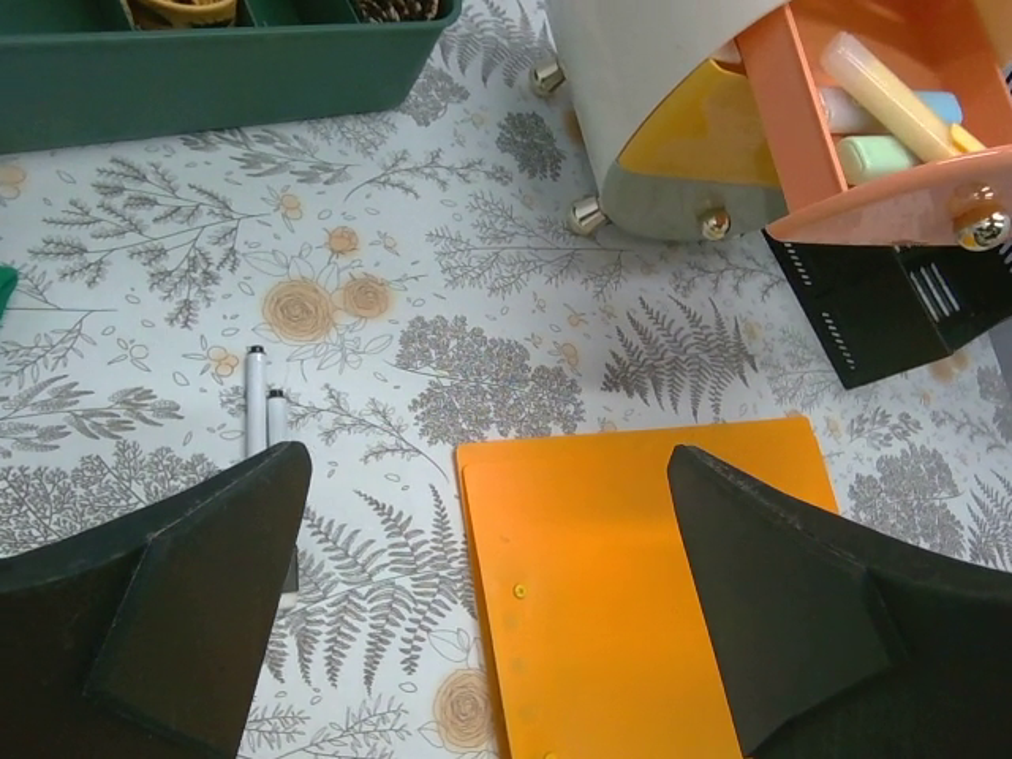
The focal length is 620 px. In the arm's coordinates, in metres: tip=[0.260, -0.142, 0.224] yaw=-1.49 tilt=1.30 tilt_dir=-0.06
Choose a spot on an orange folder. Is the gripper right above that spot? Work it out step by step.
Orange folder: pixel (598, 655)
Where the gripper would land: (317, 556)
Gap right in the picture ≈ 0.162 m
Gap up in the picture ≈ -0.047 m
Picture right, in the arm's axes = (cos(yaw), sin(yaw)) = (cos(-1.49), sin(-1.49)) = (0.081, -0.997)
Picture up, in the arm's axes = (-sin(yaw), cos(yaw)) = (0.997, 0.081)
Move = gap right * picture right + gap up * picture up = 0.162 * (0.081, -0.997) + (-0.047) * (0.997, 0.081) = (-0.034, -0.165) m
Goal = tip + move = (0.260, -0.142) + (-0.034, -0.165) = (0.226, -0.307) m
Length of the move = sqrt((-0.034)^2 + (-0.165)^2) = 0.168 m
Lined up (within 0.02 m)? 0.168 >= 0.02, so no
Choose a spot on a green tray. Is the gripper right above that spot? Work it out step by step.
Green tray: pixel (86, 79)
Where the gripper would land: (317, 556)
Gap right in the picture ≈ -0.142 m
Gap up in the picture ≈ 0.201 m
Picture right, in the arm's axes = (cos(yaw), sin(yaw)) = (cos(-1.49), sin(-1.49)) = (0.081, -0.997)
Picture up, in the arm's axes = (-sin(yaw), cos(yaw)) = (0.997, 0.081)
Move = gap right * picture right + gap up * picture up = -0.142 * (0.081, -0.997) + 0.201 * (0.997, 0.081) = (0.189, 0.158) m
Goal = tip + move = (0.260, -0.142) + (0.189, 0.158) = (0.449, 0.016) m
Length of the move = sqrt(0.189^2 + 0.158^2) = 0.246 m
Lined up (within 0.02 m)? 0.246 >= 0.02, so no
